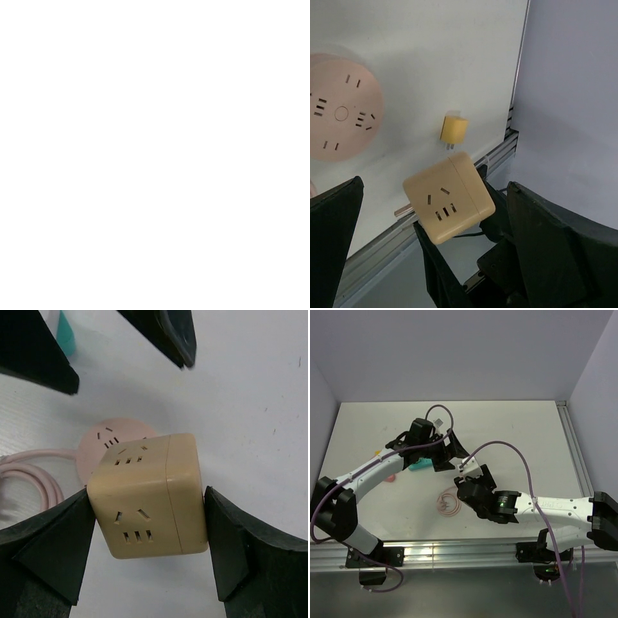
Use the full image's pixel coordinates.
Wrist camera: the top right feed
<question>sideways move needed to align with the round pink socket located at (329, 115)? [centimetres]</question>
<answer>It comes to 10.1cm left.</answer>
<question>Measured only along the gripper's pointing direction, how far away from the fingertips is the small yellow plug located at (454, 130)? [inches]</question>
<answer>About 8.6in.</answer>
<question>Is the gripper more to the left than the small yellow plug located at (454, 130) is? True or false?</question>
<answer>True</answer>
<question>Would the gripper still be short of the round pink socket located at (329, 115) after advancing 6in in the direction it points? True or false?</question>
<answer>False</answer>
